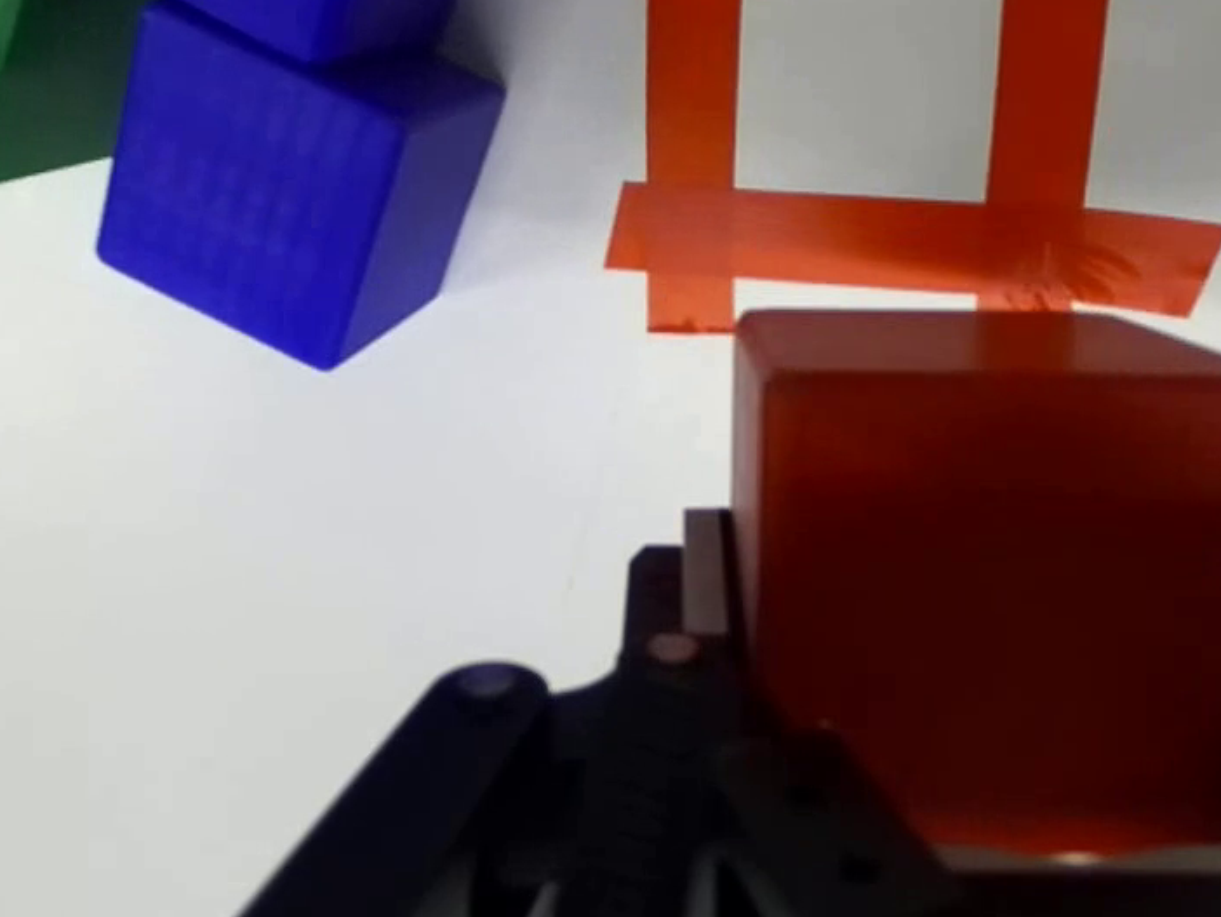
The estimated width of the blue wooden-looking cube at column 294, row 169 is 6 centimeters.
